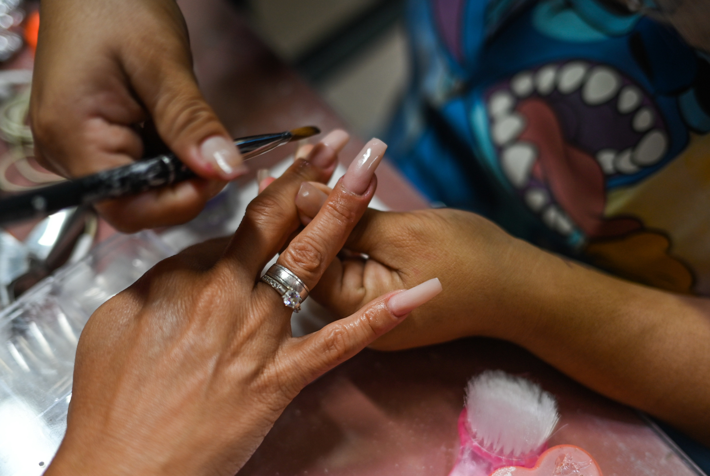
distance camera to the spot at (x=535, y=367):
28 centimeters
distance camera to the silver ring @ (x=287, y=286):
24 centimeters
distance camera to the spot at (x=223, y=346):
23 centimeters
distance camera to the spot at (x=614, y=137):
30 centimeters
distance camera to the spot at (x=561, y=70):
31 centimeters
